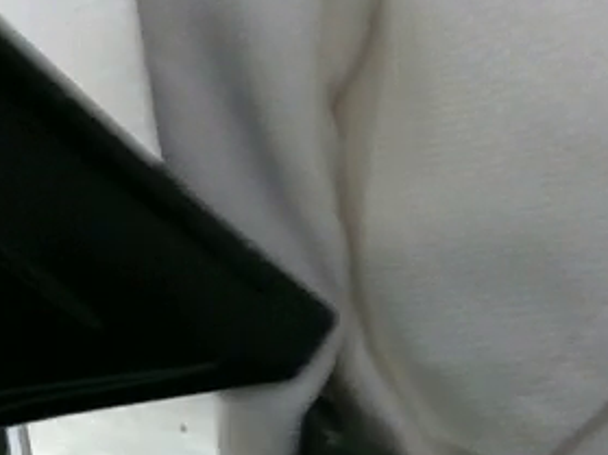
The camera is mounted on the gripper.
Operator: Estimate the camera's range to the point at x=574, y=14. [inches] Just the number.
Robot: 4.3
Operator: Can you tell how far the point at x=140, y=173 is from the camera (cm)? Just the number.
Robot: 11.5
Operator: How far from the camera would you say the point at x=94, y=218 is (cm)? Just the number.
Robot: 11.4
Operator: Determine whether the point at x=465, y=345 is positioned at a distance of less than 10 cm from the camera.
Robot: No.
